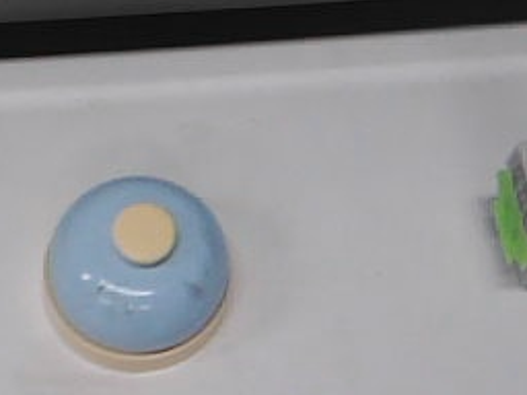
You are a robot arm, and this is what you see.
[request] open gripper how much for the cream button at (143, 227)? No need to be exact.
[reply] Around 0.02 m, I'd say.
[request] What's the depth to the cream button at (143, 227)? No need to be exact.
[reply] Roughly 0.31 m from the viewpoint.
